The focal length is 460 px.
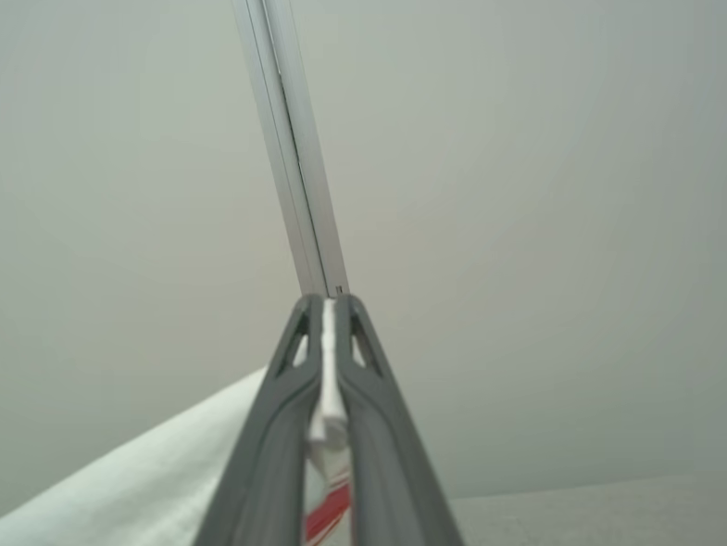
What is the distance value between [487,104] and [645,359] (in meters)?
0.399

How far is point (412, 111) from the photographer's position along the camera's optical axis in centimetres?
58.3

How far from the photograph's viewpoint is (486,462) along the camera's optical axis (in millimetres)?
694

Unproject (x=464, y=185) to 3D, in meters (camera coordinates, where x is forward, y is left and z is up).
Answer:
(0.598, -0.129, 0.113)

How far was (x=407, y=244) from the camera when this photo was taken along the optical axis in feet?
2.042

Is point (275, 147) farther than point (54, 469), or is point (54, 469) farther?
point (54, 469)

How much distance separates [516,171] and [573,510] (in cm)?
39.4

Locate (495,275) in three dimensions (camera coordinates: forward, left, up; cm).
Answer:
(62.1, -17.5, -0.3)

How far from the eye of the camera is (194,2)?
574mm

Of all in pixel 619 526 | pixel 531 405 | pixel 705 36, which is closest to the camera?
pixel 619 526

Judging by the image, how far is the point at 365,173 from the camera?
60.7cm

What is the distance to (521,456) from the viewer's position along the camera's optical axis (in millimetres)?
684

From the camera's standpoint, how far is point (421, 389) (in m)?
0.669

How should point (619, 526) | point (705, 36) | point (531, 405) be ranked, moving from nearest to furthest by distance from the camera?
point (619, 526)
point (705, 36)
point (531, 405)

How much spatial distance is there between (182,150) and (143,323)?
0.268m

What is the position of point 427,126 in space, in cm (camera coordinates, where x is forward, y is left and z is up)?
(58.6, -8.0, 18.7)

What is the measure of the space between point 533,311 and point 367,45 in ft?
1.334

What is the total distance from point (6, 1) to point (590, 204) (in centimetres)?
82.3

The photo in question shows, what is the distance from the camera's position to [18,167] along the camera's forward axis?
631mm

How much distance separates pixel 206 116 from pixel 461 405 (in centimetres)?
54.4

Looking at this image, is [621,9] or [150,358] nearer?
[621,9]

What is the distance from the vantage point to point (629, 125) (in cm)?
56.0
